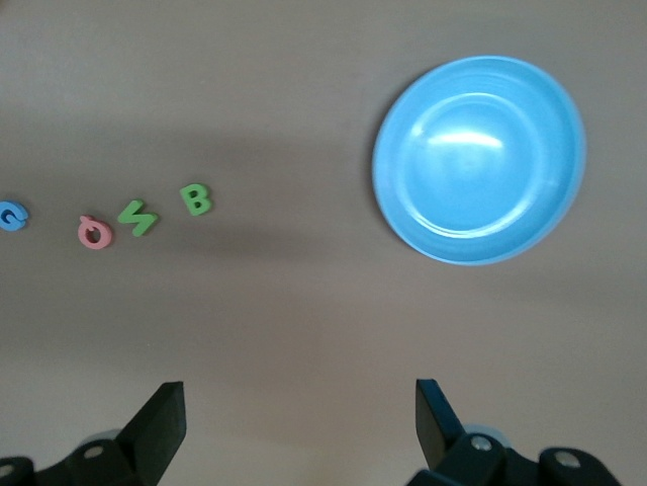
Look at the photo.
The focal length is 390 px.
Aligning the fingers with the blue plate @ (479, 156), as seen in the wrist camera, takes a vertical move of 0.121 m up.
Depth-wise, along the approach, the blue plate @ (479, 156) lies in front of the fingers by 0.239 m.
The side offset from the fingertips to the blue plate @ (479, 156) works out to 0.167 m right.
